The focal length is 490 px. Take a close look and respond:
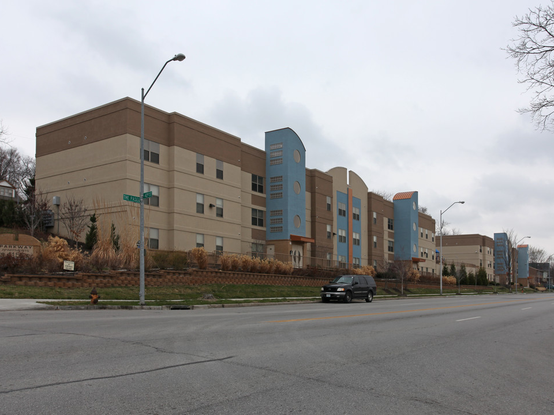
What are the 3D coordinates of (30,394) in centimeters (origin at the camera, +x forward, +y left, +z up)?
(589, 290, -220)

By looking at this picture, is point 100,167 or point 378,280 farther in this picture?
point 378,280

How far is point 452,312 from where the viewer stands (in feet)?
70.1

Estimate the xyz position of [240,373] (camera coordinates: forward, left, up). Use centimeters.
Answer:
(723, 53, -244)

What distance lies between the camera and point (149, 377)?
22.6 ft

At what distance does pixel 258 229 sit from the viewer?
43.5 metres

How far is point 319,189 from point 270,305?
25775 mm

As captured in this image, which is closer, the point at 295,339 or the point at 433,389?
the point at 433,389

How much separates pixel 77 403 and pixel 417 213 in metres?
69.5

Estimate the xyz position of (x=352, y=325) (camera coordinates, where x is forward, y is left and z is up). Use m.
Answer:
(14.24, -2.19, -3.44)

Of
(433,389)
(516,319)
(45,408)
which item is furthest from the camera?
(516,319)

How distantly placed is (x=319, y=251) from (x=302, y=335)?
122 feet

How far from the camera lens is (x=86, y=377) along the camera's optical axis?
6747mm

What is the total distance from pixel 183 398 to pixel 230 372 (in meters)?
1.50

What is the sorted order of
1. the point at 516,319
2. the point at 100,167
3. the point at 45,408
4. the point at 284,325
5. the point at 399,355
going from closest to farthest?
1. the point at 45,408
2. the point at 399,355
3. the point at 284,325
4. the point at 516,319
5. the point at 100,167

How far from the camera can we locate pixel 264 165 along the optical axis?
44.7 m

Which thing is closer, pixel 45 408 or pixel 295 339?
pixel 45 408

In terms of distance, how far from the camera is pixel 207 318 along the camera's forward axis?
1542 centimetres

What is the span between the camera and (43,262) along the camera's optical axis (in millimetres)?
23157

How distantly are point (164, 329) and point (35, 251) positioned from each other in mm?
14800

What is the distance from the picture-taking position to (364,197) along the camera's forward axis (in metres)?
61.0

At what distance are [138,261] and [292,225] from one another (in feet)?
63.0

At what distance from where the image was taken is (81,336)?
33.7ft
